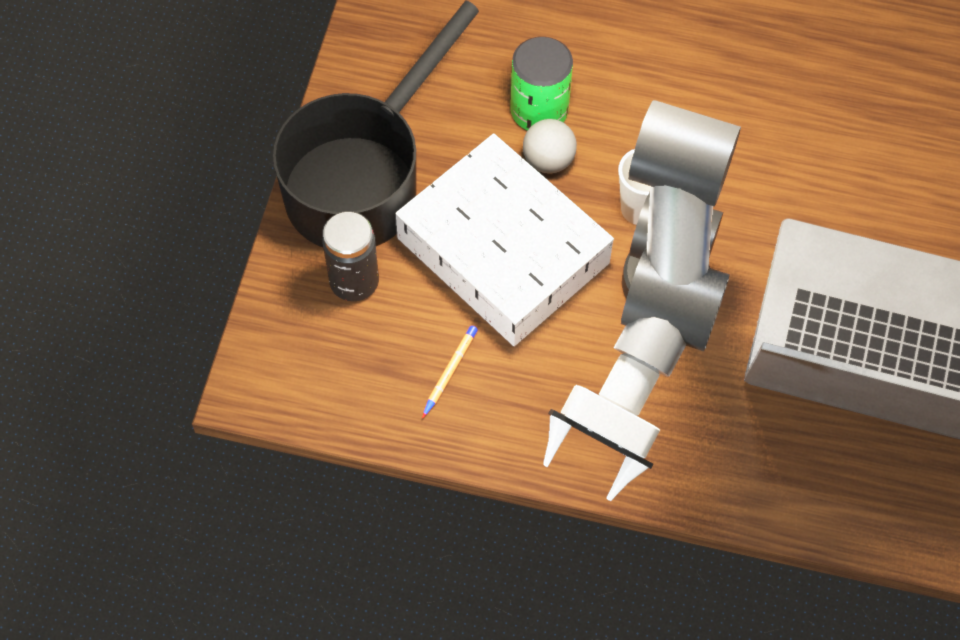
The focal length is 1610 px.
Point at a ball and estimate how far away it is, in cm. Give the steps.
Location: (549, 146)
Opposite edges: (523, 146), (576, 146)
Size in the image = 576 − 523 = 53 px
Physical size ≈ 6.5 cm
Distance from the camera = focal length × physical size ÷ size in the image = 1610 × 6.5 ÷ 53 = 197.5 cm
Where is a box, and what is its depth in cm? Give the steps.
Location: (504, 239)
Opposite edges: (440, 178), (569, 297)
Size in the image = √((569 − 440)² + (297 − 178)²) = 176 px
Physical size ≈ 21.2 cm
Distance from the camera = focal length × physical size ÷ size in the image = 1610 × 21.2 ÷ 176 = 193.9 cm
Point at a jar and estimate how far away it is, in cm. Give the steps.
Location: (350, 256)
Opposite edges: (325, 259), (376, 253)
Size in the image = √((376 − 325)² + (259 − 253)²) = 51 px
Physical size ≈ 5.8 cm
Distance from the camera = focal length × physical size ÷ size in the image = 1610 × 5.8 ÷ 51 = 183.1 cm
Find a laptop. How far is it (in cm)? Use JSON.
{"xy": [861, 326], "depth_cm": 190.0}
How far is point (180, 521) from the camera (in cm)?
276.5
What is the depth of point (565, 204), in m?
1.916
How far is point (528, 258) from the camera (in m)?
1.883
